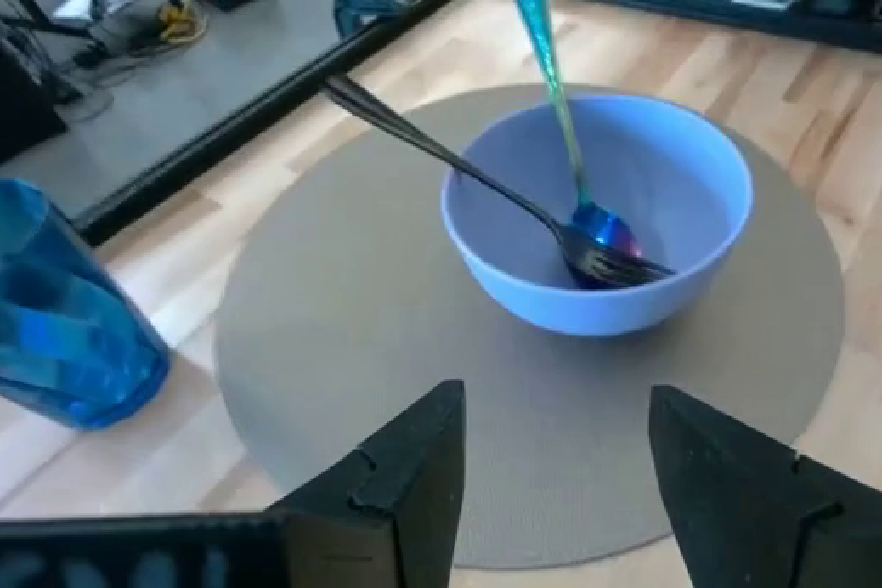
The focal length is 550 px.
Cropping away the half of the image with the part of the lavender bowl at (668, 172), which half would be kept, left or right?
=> left
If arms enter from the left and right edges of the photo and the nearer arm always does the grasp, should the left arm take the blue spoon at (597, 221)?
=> no
